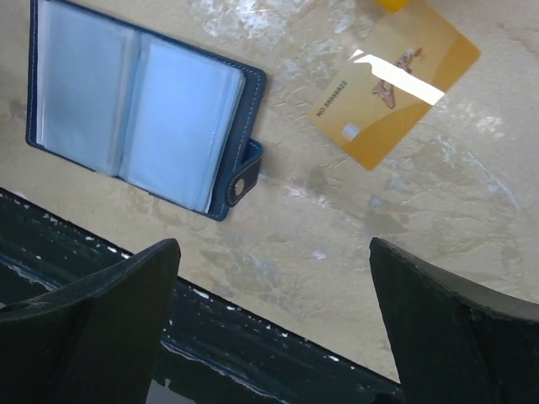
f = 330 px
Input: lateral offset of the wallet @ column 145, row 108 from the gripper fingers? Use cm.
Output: left: 8.1 cm
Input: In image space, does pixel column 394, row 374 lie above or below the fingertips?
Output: below
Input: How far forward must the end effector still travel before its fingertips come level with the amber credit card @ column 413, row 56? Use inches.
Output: 3.8 in
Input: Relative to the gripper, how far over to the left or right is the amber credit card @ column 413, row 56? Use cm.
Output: right: 7.6 cm
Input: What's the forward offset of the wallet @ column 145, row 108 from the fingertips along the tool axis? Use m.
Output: 0.099 m
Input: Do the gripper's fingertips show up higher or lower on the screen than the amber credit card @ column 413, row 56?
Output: lower
